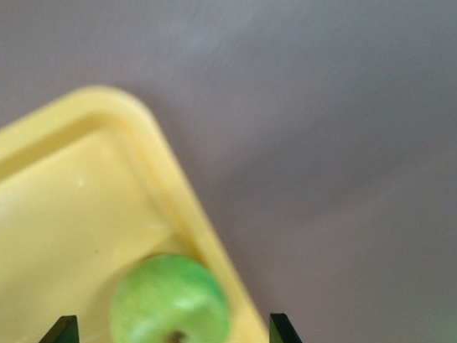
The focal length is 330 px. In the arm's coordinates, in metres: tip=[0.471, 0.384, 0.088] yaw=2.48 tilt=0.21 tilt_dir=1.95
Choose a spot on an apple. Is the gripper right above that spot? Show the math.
Apple: pixel (170, 322)
Going straight down, the gripper lands at: (166, 282)
Gap right in the image ≈ 0.001 m
Gap up in the image ≈ -0.017 m
Image right, in the arm's axes = (cos(yaw), sin(yaw)) = (cos(2.48), sin(2.48)) = (-0.789, 0.614)
Image up, in the arm's axes = (-sin(yaw), cos(yaw)) = (-0.614, -0.789)
Move = gap right × image right + gap up × image up = 0.001 × (-0.789, 0.614) + (-0.017) × (-0.614, -0.789) = (0.010, 0.014) m
Goal = tip + move = (0.471, 0.384) + (0.010, 0.014) = (0.481, 0.398) m
Length of the move = √(0.010² + 0.014²) = 0.017 m
Lined up (within 0.02 m)? 0.017 < 0.02, so yes
